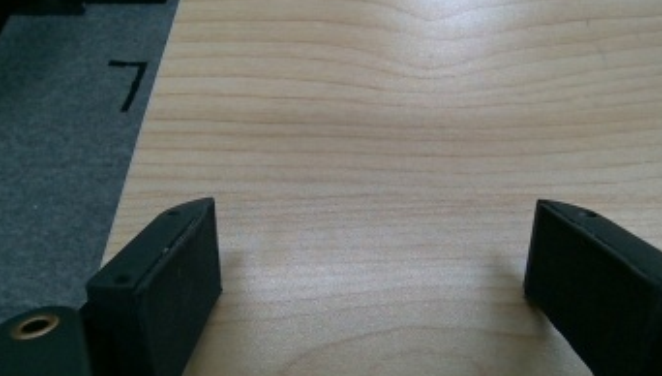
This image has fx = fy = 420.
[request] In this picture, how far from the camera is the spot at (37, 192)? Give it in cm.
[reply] The spot at (37, 192) sits about 97.9 cm away.
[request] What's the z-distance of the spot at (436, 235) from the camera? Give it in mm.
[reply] I'd say 110 mm.
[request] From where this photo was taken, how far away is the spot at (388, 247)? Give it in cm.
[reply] The spot at (388, 247) sits about 10.9 cm away.
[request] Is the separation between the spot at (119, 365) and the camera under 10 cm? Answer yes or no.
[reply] yes
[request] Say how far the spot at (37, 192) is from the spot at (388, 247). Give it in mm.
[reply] Just about 1115 mm.
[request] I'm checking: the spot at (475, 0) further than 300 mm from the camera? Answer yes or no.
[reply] no
